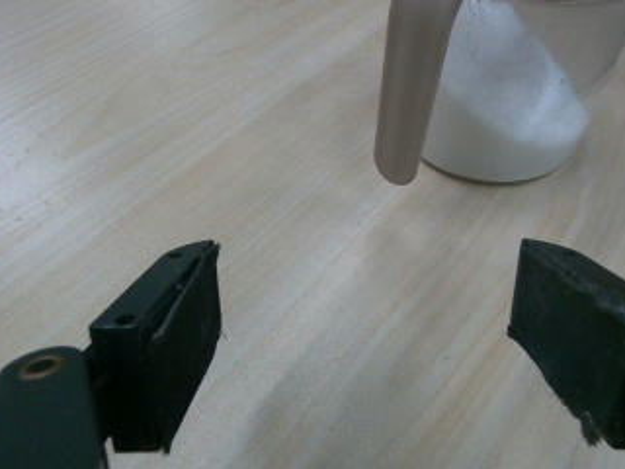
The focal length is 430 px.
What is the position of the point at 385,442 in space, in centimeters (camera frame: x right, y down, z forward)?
(2.1, 5.9, 11.9)

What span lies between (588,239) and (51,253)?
20.4cm

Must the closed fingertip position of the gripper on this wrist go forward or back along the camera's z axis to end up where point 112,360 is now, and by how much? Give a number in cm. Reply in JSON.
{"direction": "back", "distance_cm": 4.7}

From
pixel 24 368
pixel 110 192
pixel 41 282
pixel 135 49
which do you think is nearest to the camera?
pixel 24 368

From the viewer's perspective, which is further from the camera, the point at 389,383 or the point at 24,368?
the point at 389,383

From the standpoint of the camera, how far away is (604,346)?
0.065m

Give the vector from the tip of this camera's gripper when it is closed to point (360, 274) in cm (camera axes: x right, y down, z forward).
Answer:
(0.2, 0.7, 3.9)

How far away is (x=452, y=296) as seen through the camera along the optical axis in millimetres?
144

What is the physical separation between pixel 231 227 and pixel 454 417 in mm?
103

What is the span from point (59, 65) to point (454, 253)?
23.5 cm

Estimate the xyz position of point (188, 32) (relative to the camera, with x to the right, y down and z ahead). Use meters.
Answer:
(-0.074, -0.121, 0.257)

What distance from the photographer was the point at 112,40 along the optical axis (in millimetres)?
256

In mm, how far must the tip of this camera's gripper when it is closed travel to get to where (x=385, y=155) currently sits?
44

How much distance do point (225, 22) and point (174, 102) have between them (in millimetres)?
78

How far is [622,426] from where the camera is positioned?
6.3 cm

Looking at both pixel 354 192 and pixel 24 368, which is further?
pixel 354 192

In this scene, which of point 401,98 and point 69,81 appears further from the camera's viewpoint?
point 69,81

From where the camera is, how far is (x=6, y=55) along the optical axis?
0.251m

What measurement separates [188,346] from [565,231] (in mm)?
143

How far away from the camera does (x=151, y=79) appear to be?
0.755 feet

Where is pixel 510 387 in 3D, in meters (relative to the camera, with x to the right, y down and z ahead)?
(0.060, 0.047, 0.125)

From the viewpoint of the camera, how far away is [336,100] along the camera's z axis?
21.0cm

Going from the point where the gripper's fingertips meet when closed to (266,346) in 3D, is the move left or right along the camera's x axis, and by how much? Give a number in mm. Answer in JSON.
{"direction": "left", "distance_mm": 30}

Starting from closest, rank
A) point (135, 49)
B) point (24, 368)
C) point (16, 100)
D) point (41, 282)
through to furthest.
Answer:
point (24, 368)
point (41, 282)
point (16, 100)
point (135, 49)

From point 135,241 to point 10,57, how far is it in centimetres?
16.9

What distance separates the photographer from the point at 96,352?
67 millimetres

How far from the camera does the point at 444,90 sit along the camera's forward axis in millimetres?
150
